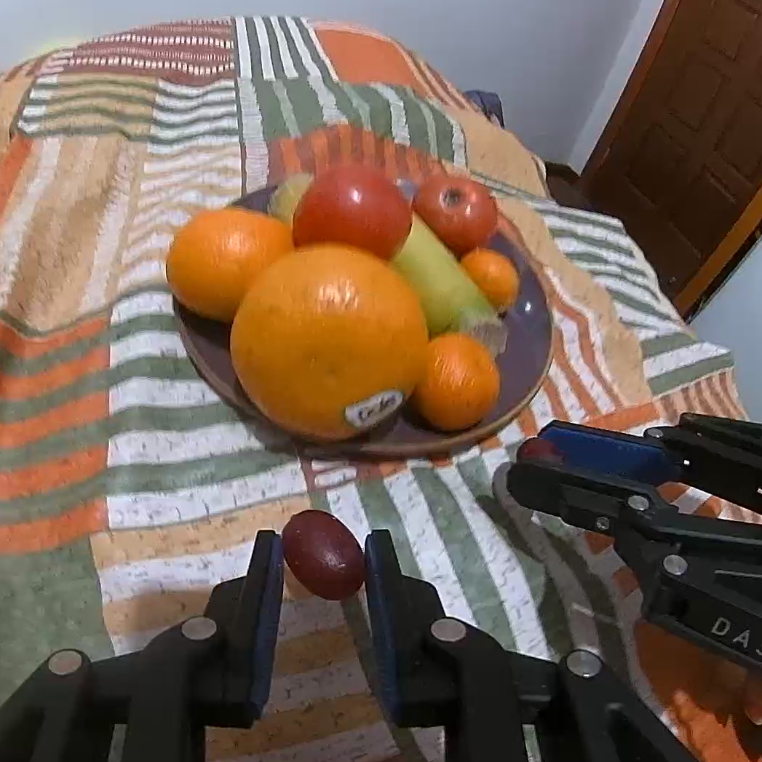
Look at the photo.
Input: Of the large orange at 327,330 and the smaller orange at 456,393, which has the smaller depth? Answer in a sentence.
Output: When the large orange at 327,330 and the smaller orange at 456,393 are compared by distance to the camera, the closer is the large orange.
Input: Would you mind estimating how wide the large orange at 327,330 is in inches? Tell me briefly.
Output: The large orange at 327,330 measures 2.5 in across.
